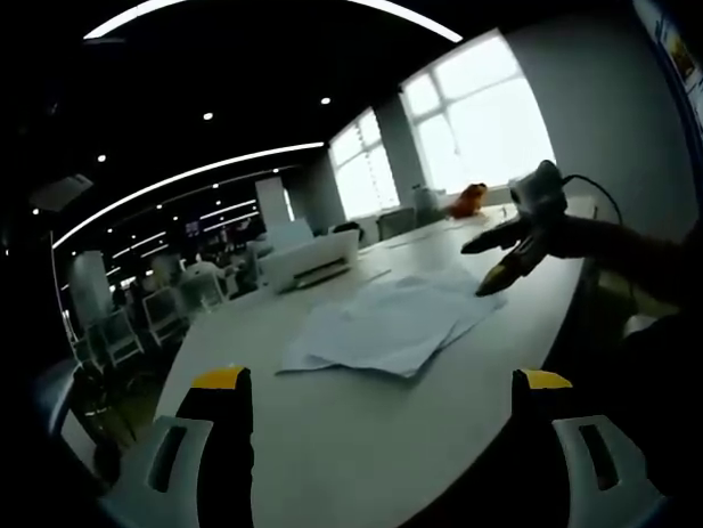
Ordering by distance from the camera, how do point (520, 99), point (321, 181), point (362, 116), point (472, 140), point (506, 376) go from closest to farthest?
point (506, 376)
point (520, 99)
point (472, 140)
point (362, 116)
point (321, 181)

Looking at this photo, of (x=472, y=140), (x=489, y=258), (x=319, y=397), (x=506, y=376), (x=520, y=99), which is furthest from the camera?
(x=472, y=140)

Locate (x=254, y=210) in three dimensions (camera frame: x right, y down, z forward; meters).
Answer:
(-2.383, -1.281, 5.432)

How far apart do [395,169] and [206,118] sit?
266.5 centimetres

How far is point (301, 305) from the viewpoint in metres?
0.693

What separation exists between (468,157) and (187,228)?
362.1 centimetres

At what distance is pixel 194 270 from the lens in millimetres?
2217

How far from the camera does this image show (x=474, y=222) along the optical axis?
123.3 centimetres

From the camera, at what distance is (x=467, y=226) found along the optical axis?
1.181m

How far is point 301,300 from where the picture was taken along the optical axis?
744 mm

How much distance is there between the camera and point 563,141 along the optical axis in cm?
129.2

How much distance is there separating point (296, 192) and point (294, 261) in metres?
5.239

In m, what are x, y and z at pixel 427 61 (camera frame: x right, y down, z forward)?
(0.850, -2.491, 2.043)

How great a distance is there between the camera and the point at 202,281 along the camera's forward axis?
2.208 metres

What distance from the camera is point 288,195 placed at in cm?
569.9

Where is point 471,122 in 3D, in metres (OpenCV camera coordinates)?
(1.275, -1.565, 2.066)

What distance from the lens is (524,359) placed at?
0.679 ft

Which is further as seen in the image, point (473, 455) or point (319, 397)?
point (319, 397)

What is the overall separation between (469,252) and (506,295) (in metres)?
0.111

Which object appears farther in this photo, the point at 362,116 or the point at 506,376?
the point at 362,116

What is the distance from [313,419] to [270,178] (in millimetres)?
5932

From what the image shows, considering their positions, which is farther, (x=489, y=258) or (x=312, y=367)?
(x=489, y=258)

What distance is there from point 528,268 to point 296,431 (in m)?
0.334
